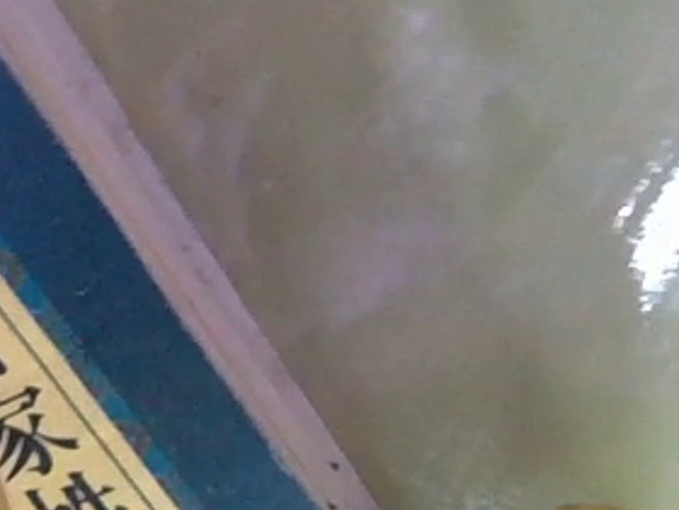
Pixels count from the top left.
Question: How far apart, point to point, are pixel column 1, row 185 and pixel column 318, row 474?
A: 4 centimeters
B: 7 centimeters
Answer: A

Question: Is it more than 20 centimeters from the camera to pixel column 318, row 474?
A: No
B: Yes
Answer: A

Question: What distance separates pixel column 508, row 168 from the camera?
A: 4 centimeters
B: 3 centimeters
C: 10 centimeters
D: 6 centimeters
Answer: C

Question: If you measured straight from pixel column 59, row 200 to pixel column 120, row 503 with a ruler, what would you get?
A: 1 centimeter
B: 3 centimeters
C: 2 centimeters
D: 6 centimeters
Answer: B

